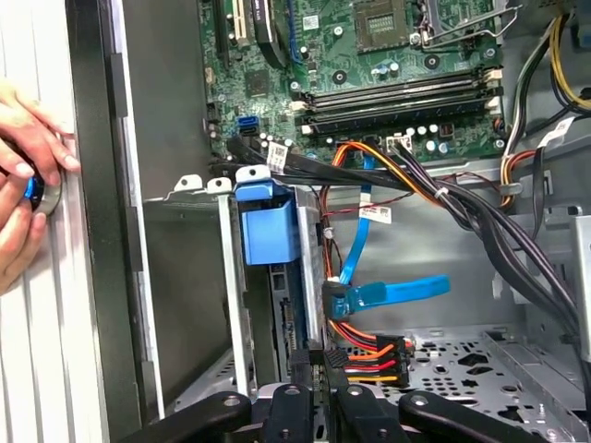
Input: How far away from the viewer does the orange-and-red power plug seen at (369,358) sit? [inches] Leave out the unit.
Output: 6.9
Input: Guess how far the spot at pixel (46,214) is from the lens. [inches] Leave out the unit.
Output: 14.8
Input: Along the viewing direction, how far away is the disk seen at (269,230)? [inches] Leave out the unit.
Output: 7.0
